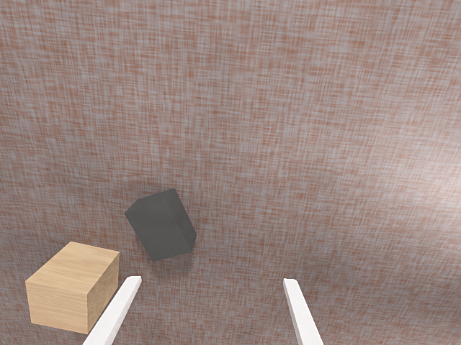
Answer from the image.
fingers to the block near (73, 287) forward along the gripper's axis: 0.022 m.
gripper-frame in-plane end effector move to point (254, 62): Right: 0.024 m, up: 0.115 m.
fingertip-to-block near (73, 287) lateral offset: Left: 0.099 m.
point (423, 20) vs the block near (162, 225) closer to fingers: The block near (162, 225).
